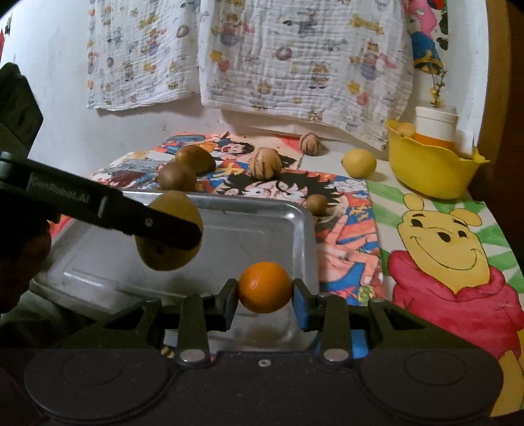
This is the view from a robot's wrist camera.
For a robot that picked up the striped tan fruit at (264,164), which way would it carry it to reach the yellow bowl at (432,170), left or right in the frame?
Right
The dull grey metal tray at (95,274) doesn't move. Which way, right or left, does the yellow bowl at (432,170) need to travel in the image to reach it?
Left
Imagine the robot picked up the striped tan fruit at (264,164) and placed it at the dull grey metal tray at (95,274). Would it have moved the object closer to the camera or farther from the camera?
Closer
Left or right: in which direction does the yellow fruit at (359,163) need to move to be horizontally centred, with the camera kept still?
Left
